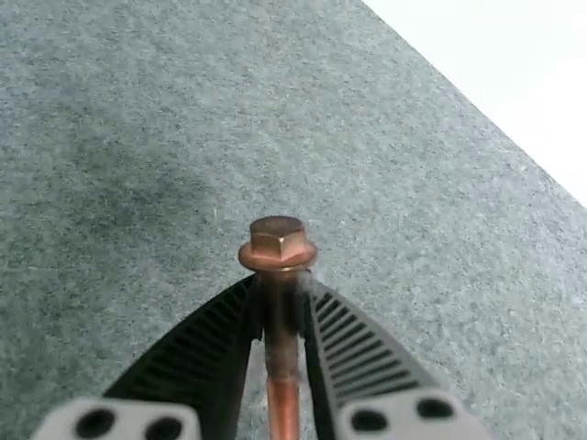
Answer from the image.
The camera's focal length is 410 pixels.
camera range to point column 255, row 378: 24.1 cm.
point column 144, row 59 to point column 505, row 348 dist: 35.7 cm.
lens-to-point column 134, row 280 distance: 24.9 cm.
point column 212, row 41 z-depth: 36.6 cm.
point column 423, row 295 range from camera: 30.6 cm.
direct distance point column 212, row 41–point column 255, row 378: 28.3 cm.
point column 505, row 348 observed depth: 30.7 cm.
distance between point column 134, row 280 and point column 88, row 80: 16.2 cm.
